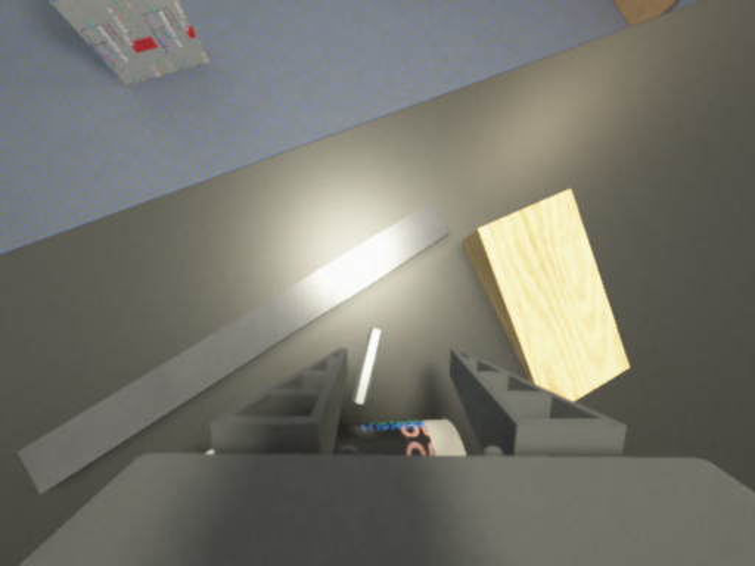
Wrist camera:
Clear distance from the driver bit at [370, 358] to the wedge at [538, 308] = 7.8 cm
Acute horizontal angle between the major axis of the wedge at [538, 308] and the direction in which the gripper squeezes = 65°
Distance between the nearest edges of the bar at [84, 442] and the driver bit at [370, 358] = 2.3 cm
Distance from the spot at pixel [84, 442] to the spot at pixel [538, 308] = 27.0 cm
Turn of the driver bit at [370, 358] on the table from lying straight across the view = 76°
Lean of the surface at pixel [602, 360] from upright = 79°
